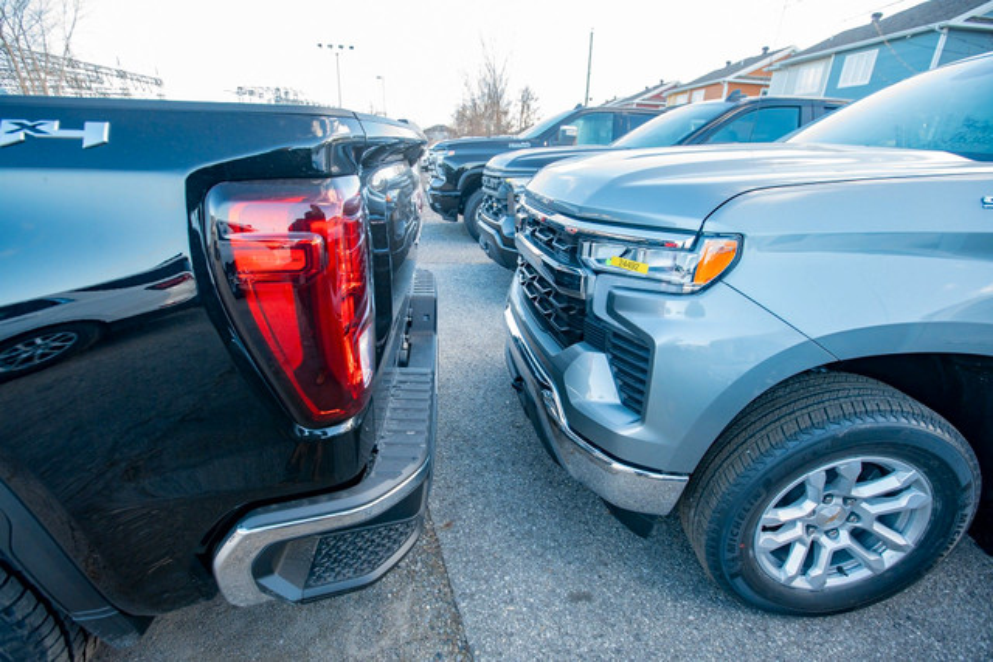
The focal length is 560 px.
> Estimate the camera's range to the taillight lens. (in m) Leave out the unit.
1.25
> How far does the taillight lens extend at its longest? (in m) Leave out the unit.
0.55
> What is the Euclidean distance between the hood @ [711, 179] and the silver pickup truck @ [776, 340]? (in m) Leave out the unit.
0.50
